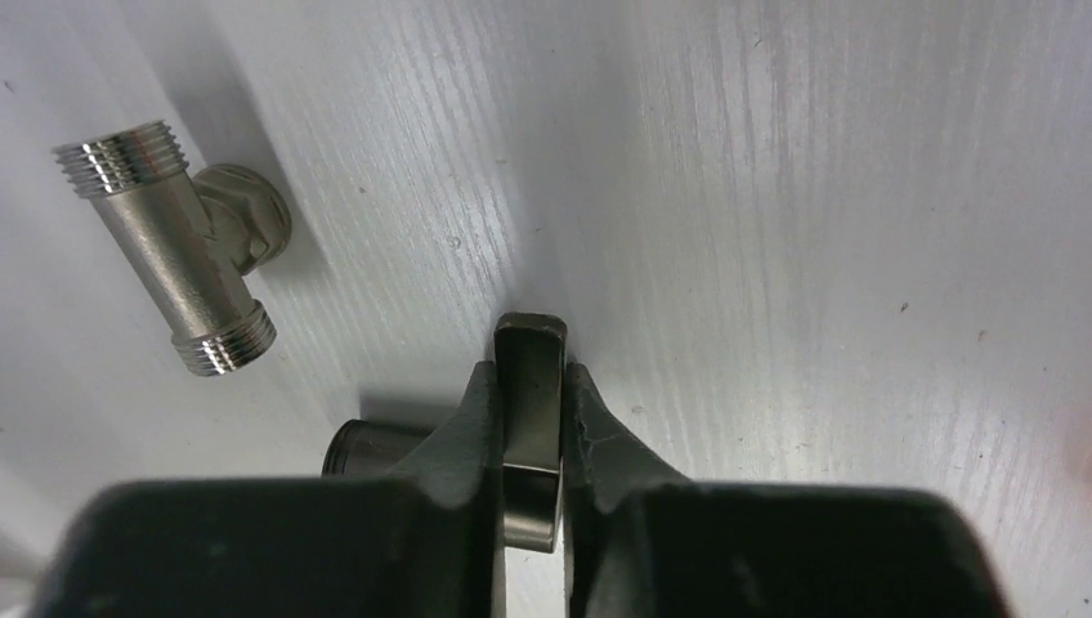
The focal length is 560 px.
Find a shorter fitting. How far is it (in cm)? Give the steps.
Location: (202, 228)
Endpoints: (136, 128), (272, 342)
Apparent size = √((272 − 136)² + (342 − 128)²) = 254 px
True size ≈ 5.0 cm
Depth = focal length × true size ÷ apparent size = 560 × 5.0 ÷ 254 = 11.0 cm
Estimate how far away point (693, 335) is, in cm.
14.1
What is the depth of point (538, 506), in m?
0.140
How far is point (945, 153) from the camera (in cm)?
11.3
